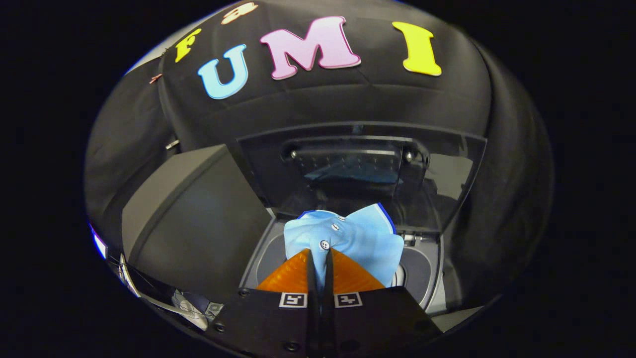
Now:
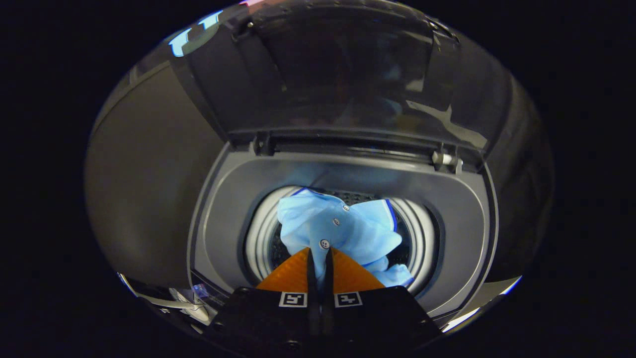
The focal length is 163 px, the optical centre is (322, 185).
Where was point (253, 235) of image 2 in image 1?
hidden
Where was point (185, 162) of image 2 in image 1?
[247, 219]
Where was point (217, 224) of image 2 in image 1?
[272, 265]
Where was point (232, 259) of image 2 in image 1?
hidden
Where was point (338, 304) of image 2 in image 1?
on the gripper
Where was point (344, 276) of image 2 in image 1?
on the gripper
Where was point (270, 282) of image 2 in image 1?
on the gripper
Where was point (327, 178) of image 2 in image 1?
hidden
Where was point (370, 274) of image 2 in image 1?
on the gripper
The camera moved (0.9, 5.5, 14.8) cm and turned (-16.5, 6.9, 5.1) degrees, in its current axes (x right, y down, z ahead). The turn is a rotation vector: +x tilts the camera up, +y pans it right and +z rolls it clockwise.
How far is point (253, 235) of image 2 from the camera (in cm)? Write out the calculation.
Match in image 1: hidden, so can't triangulate
Depth ≈ 21.8 cm
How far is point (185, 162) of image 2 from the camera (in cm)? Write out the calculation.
Match in image 1: (247, 219)
Lens distortion: too large to triangulate
Depth ≈ 19.8 cm
